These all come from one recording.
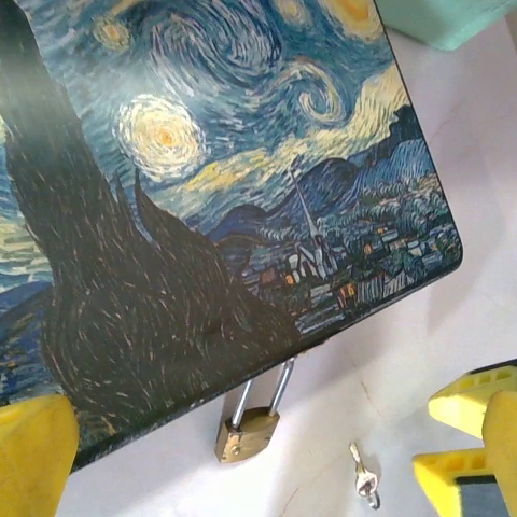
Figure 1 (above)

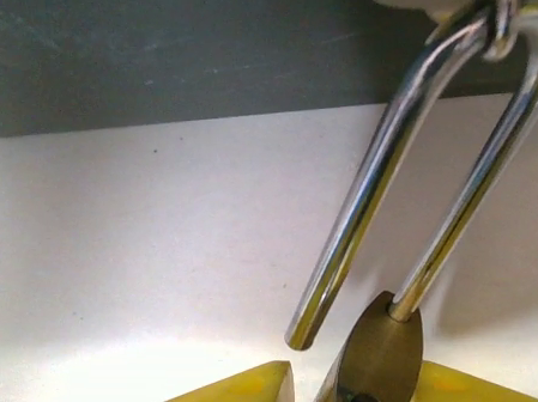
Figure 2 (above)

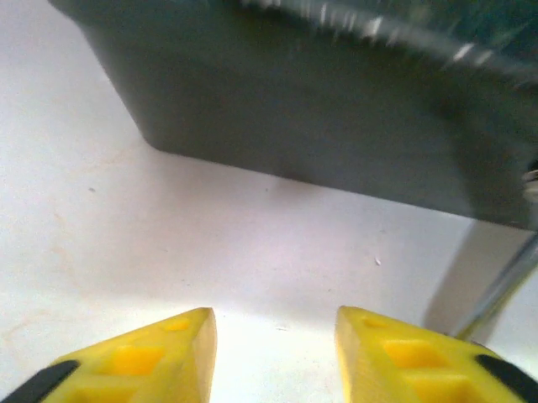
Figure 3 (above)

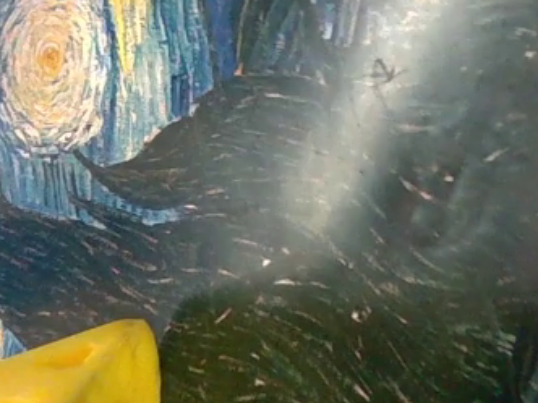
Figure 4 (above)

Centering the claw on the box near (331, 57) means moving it 0.2 inches to the left and 1.8 inches up.
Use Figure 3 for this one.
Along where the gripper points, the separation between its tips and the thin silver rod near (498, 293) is 1.5 inches.
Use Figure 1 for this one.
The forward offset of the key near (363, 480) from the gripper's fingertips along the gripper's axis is 4.5 inches.
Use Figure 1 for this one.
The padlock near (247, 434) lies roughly 5.0 inches from the fingertips.
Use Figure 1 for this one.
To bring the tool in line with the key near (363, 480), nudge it right.
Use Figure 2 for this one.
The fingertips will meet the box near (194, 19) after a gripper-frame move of 0.8 inches to the left, 2.7 inches up and 0.3 inches back.
